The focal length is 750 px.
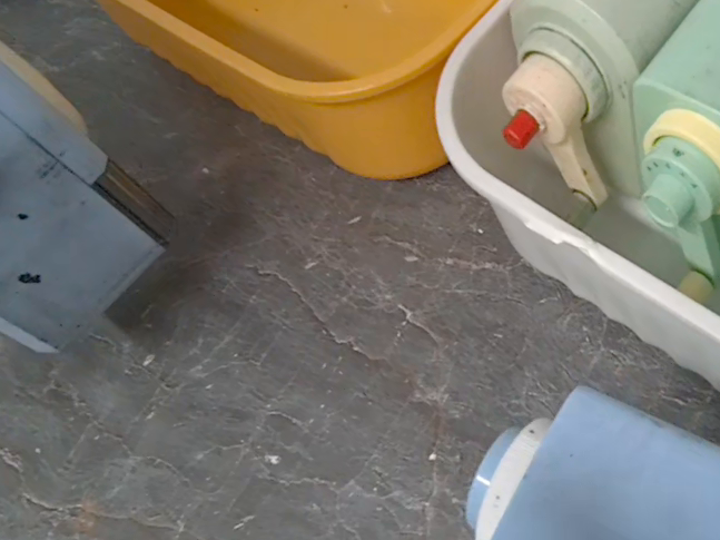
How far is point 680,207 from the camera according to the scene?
0.209 meters

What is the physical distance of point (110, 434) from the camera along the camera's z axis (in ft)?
1.053

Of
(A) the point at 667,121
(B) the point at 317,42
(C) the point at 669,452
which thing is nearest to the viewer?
(C) the point at 669,452

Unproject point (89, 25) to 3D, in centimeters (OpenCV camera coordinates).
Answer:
(-13.1, -12.1, 46.6)

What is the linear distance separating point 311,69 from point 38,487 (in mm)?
195

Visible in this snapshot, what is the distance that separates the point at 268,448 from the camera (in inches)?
11.55

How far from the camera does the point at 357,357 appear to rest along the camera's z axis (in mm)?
298

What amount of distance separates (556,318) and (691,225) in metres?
0.069

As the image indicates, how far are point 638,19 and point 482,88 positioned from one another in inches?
2.53

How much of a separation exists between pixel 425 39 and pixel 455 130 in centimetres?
13.4

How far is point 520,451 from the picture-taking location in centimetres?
17.7

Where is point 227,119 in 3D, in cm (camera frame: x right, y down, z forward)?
(-5.5, -6.6, 39.3)

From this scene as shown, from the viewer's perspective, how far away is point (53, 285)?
11.82 inches

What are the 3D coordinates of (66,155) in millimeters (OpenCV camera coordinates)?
(-84, -33, 277)

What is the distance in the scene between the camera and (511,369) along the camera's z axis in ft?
0.890

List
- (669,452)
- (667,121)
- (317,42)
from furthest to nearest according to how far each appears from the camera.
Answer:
(317,42) → (667,121) → (669,452)

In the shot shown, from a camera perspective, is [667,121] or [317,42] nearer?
[667,121]

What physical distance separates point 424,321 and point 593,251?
10.0 centimetres

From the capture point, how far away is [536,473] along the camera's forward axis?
168 millimetres

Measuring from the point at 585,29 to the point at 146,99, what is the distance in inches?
9.91

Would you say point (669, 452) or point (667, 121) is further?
point (667, 121)

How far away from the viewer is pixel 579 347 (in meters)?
0.265
